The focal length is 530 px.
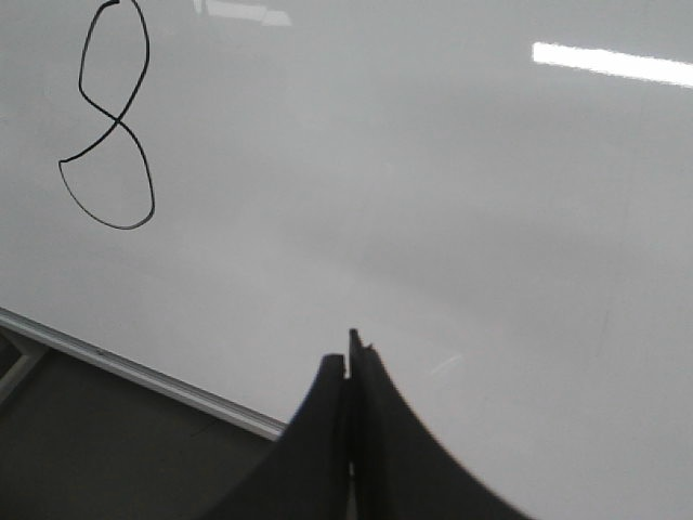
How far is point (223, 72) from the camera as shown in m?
0.349

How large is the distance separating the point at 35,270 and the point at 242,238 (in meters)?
0.219

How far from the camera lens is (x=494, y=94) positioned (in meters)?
0.287

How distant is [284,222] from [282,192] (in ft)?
0.068

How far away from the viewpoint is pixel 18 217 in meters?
0.458

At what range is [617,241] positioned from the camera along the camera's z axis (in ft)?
0.932

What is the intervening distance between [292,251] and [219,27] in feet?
0.498

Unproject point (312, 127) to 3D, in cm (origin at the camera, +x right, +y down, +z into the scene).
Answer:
(-1.9, -7.5, 33.4)

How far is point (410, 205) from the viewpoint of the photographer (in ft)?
1.057

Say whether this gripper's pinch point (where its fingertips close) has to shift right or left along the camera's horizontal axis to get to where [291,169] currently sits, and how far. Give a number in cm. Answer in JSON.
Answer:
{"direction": "left", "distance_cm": 3.6}

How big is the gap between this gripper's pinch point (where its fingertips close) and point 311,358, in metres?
0.275

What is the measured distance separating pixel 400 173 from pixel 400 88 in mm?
49

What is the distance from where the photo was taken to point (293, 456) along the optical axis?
7.5cm

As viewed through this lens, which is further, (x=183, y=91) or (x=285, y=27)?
(x=183, y=91)

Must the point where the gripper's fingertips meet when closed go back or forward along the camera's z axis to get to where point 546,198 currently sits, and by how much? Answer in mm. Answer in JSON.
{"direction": "forward", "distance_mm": 175}

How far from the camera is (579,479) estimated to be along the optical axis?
0.332 m

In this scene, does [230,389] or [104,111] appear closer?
[104,111]

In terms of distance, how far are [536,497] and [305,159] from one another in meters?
0.264

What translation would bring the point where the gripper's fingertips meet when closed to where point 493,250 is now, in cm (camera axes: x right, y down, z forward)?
(8.4, -3.0, 19.4)

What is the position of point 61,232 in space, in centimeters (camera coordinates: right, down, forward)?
(-23.4, -1.3, 44.6)

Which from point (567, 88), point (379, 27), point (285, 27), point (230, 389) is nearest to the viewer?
point (567, 88)

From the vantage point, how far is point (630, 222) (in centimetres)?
28.0

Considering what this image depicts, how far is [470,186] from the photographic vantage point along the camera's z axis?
1.002ft

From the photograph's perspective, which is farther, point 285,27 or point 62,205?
point 62,205

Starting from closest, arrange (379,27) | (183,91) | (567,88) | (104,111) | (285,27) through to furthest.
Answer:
(567,88)
(379,27)
(285,27)
(183,91)
(104,111)

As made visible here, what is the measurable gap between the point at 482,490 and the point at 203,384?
40.1 centimetres

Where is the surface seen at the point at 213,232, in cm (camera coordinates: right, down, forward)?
(-9.4, -1.1, 38.9)
